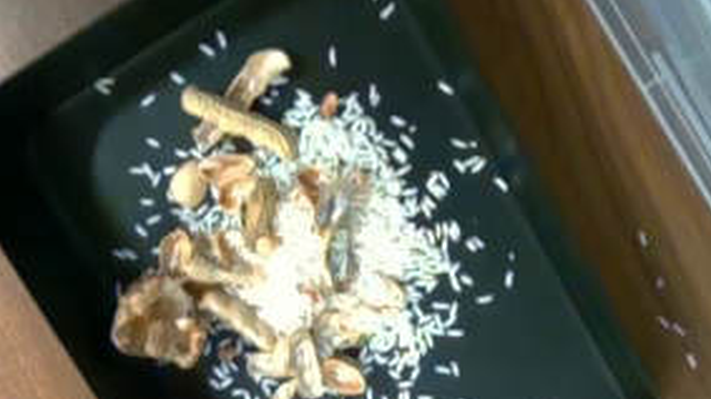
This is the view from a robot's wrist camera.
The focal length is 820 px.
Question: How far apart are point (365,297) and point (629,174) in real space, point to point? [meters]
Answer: 0.116m

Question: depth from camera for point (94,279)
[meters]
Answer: 0.350m

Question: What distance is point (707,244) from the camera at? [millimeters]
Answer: 322mm

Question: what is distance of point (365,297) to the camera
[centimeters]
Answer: 33.3cm

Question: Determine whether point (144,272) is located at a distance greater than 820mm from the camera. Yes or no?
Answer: no

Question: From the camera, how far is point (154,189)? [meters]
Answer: 0.342m

